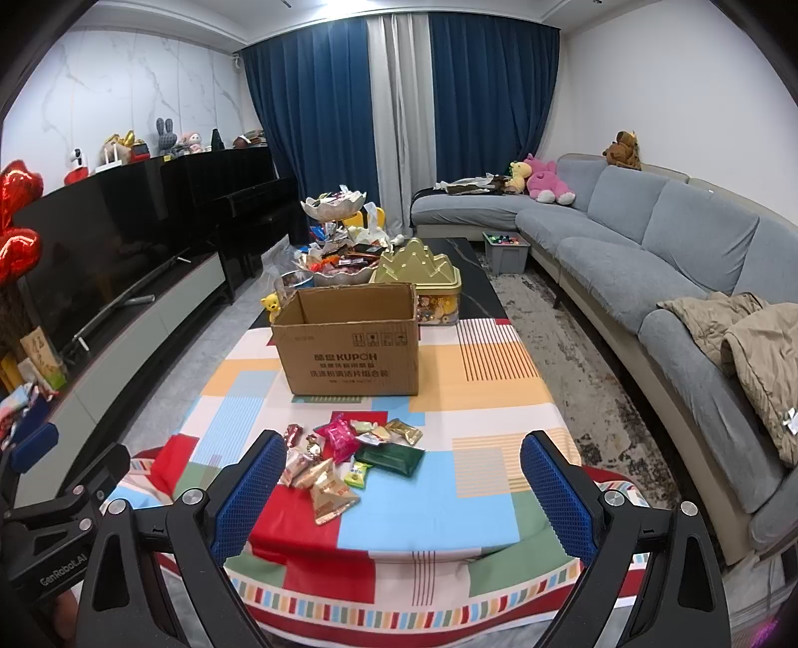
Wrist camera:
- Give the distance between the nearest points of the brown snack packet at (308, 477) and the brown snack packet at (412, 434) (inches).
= 4.2
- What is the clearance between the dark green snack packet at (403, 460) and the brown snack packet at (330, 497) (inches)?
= 1.6
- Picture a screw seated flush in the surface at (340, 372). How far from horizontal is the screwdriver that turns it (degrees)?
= 1
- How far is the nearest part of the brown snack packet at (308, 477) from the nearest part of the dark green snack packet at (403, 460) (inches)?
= 1.4
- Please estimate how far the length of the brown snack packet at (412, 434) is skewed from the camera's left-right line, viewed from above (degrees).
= 34
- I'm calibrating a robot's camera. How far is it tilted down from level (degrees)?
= 31
